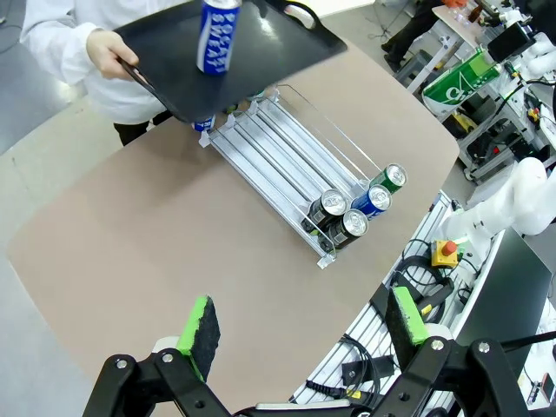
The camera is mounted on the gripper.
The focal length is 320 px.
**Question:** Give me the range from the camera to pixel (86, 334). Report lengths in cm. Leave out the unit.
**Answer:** 45.8

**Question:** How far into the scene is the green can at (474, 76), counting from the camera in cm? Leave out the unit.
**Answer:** 33.1

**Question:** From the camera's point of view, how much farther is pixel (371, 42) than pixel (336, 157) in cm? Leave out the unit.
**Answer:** 180.4

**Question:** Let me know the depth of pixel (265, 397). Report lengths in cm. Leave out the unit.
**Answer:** 50.6

